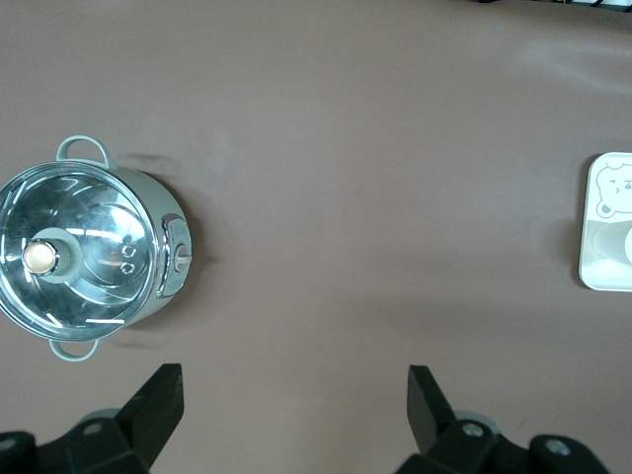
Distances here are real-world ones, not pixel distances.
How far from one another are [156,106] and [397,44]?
39.9 cm

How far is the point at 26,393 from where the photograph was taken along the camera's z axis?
65.8cm

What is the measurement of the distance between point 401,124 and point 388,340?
1.159 ft

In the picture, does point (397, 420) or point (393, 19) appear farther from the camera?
point (397, 420)

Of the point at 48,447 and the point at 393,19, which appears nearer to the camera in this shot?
the point at 48,447

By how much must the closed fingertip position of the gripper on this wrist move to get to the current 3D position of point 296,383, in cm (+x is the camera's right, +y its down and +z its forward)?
(-2.8, 17.9, 48.4)

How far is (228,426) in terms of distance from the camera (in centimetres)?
65.6

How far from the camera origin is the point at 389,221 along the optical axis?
0.62m

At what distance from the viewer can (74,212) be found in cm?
56.2

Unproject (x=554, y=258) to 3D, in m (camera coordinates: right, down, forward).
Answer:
(0.386, 0.028, 0.623)

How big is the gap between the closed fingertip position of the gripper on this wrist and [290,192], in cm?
48.2

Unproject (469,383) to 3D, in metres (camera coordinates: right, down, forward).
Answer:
(0.254, 0.240, 0.641)

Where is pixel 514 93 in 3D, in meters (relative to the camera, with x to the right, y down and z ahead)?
(0.312, -0.236, 0.605)

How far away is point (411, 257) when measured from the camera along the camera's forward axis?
628 mm

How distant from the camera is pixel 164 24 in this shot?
607 mm

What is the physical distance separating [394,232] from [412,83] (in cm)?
23.9

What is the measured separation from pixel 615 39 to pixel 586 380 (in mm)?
552

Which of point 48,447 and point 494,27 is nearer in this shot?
point 48,447

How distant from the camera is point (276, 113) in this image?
0.61 m

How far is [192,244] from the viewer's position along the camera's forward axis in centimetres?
63.3

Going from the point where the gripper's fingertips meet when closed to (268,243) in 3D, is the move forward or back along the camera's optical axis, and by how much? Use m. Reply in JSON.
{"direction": "forward", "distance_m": 0.467}

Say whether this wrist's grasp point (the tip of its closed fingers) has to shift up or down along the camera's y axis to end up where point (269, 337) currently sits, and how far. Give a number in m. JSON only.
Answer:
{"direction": "down", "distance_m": 0.099}

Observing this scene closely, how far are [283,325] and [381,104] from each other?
0.40m

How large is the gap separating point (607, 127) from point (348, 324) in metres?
0.52

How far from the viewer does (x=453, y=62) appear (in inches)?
23.76
